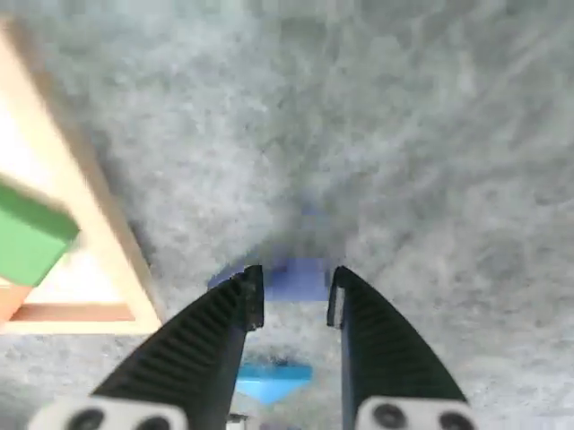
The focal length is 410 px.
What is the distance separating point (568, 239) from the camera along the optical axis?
0.421 feet

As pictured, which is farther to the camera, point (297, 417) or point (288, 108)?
point (297, 417)

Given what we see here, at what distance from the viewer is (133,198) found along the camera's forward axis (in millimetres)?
125

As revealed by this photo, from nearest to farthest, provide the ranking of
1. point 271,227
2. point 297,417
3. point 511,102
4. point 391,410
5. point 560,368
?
point 391,410, point 511,102, point 271,227, point 560,368, point 297,417

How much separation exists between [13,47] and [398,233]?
0.113 metres

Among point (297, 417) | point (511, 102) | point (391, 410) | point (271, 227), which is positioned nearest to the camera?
point (391, 410)

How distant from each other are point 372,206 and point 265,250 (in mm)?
40

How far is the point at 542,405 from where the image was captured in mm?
225

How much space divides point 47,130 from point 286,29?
0.062m

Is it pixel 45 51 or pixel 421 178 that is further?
pixel 421 178

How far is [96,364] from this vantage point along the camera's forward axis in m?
0.216

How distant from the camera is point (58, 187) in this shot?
113mm

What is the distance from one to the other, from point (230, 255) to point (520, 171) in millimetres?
93

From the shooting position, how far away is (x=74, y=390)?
24.6cm

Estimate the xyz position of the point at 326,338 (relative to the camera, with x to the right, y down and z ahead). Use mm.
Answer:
(20, 57, 182)

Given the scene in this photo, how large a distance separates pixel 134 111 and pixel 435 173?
3.20 inches

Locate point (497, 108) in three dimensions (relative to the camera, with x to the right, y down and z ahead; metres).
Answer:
(0.051, -0.024, 0.097)

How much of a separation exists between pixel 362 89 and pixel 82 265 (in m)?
0.117

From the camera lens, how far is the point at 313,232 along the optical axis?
13.3 cm

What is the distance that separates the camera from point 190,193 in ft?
0.403

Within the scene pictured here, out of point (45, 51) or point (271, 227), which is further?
point (271, 227)

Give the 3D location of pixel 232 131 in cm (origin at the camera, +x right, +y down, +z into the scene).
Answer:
(-1.3, -2.1, 10.6)

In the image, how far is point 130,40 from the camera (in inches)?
3.53
